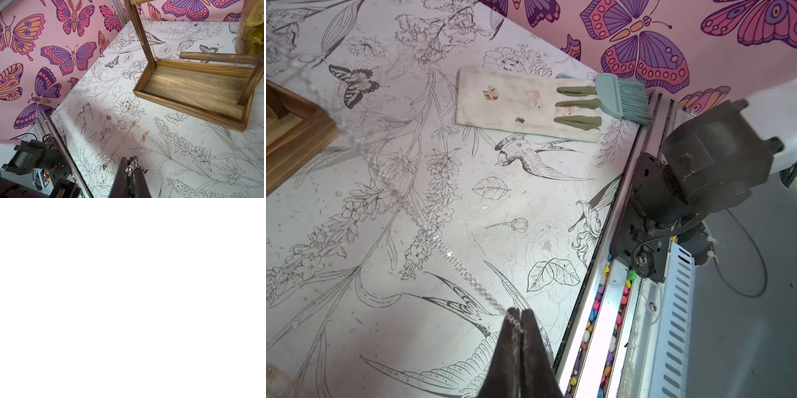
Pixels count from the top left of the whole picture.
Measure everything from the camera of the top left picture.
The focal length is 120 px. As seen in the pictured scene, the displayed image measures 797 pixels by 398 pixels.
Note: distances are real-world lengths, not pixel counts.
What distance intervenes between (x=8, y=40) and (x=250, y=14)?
802 millimetres

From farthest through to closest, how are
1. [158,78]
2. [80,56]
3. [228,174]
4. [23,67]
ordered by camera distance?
[80,56] → [23,67] → [158,78] → [228,174]

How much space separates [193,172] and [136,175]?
0.281 metres

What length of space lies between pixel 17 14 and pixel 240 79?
2.662ft

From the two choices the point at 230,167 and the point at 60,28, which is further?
the point at 60,28

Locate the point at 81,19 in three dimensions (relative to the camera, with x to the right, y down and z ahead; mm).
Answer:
(-274, -399, 631)

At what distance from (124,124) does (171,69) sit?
253 millimetres

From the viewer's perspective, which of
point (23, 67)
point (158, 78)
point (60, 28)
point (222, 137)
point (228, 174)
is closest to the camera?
point (228, 174)

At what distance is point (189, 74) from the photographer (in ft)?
1.344

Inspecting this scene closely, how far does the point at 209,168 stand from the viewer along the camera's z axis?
0.283m

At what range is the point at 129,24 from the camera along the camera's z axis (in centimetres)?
72.8

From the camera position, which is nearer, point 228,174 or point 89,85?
point 228,174

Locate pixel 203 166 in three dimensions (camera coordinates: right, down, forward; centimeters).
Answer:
(16.4, 14.5, 28.8)

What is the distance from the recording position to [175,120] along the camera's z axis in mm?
360

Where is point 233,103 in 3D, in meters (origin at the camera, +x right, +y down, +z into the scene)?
(0.261, 0.010, 0.320)

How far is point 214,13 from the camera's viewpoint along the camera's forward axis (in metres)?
0.479

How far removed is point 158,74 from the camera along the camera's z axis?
46.0 cm

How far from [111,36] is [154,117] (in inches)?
25.16

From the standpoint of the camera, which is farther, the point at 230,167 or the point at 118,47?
the point at 118,47

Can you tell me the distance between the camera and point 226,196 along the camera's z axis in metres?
0.253

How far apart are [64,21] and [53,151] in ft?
1.831

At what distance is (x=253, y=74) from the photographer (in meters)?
0.226

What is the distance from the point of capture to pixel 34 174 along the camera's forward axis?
0.444 m
